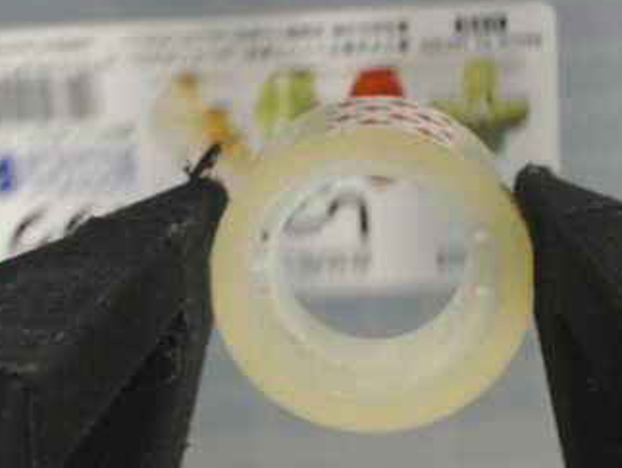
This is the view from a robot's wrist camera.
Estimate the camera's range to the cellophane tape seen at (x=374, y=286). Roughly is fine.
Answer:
approximately 0.23 meters
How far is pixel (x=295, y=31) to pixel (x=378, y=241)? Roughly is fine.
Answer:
approximately 0.04 meters
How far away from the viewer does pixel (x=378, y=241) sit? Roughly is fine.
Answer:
approximately 0.22 meters
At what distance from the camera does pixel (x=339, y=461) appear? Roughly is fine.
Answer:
approximately 0.24 meters
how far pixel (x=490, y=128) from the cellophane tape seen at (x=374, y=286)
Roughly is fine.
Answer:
approximately 0.04 meters
